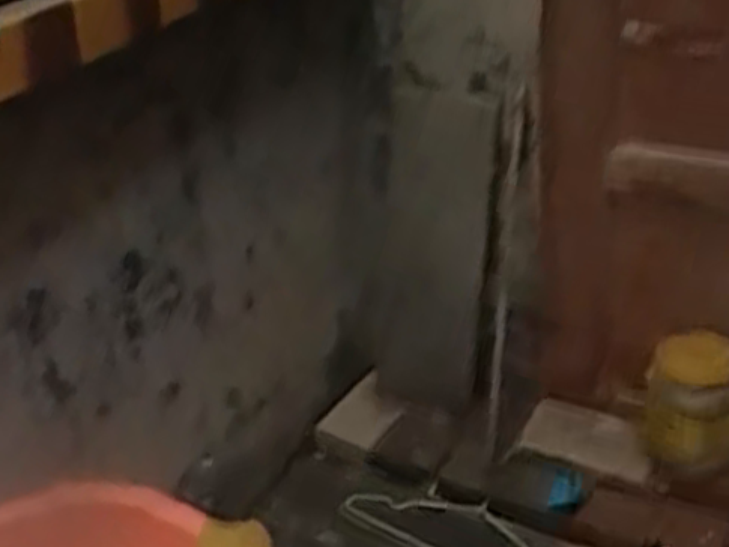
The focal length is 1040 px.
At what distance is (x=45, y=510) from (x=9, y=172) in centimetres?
40.0

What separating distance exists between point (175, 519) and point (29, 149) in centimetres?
47.4

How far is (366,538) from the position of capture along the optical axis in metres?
1.899

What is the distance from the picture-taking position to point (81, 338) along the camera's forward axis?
1.340 m

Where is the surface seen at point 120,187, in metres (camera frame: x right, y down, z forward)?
(-0.341, -0.120, 1.425)

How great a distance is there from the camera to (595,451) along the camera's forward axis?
6.522 ft

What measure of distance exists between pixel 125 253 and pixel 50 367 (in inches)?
8.93

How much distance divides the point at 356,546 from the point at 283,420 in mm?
256

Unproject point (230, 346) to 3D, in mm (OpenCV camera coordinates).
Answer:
(-241, 131, 1865)

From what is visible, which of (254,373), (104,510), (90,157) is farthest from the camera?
(254,373)

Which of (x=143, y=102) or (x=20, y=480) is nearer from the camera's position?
(x=20, y=480)

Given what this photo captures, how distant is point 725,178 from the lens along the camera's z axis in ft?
5.823

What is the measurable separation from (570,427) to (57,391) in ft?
3.499

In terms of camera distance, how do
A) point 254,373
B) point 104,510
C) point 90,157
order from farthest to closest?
point 254,373, point 90,157, point 104,510

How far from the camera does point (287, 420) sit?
194.5 cm

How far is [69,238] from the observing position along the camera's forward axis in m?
1.349

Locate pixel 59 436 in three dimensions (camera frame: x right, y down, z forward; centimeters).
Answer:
(-41.5, 22.3, 139.4)

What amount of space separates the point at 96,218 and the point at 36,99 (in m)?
0.231

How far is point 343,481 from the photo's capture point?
2001 mm

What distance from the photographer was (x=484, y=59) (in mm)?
2133

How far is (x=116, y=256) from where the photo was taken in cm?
145.0

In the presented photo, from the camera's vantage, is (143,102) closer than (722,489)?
Yes

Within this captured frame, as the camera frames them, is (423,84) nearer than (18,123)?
No
